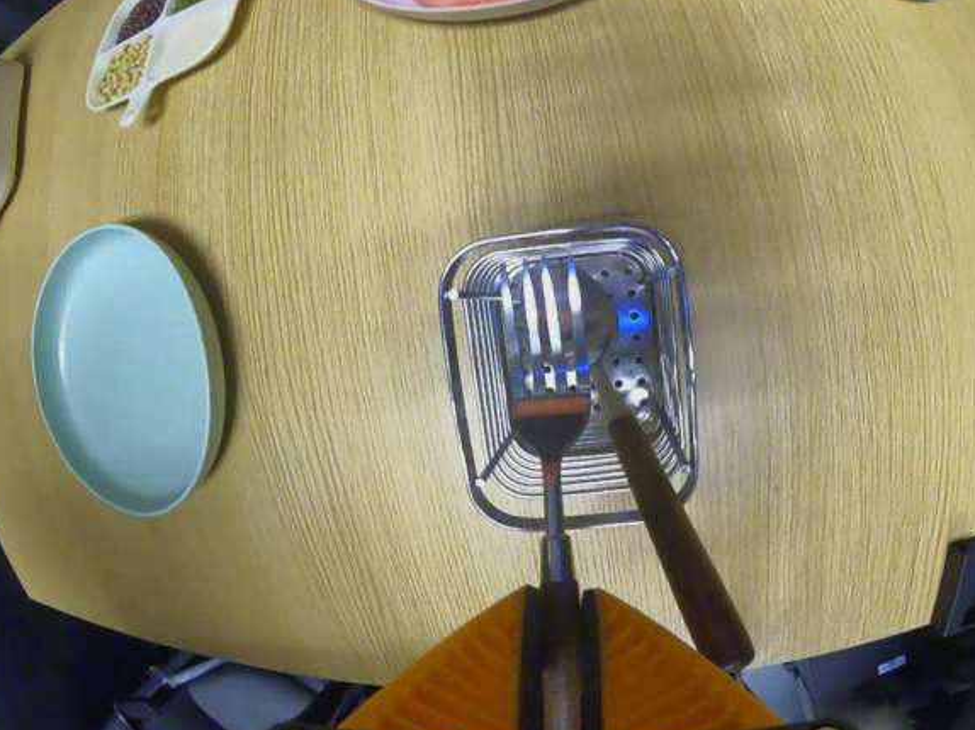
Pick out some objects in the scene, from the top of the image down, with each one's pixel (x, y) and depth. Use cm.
1. metal wire basket: [651, 352], 26.5 cm
2. light blue plate: [129, 369], 29.4 cm

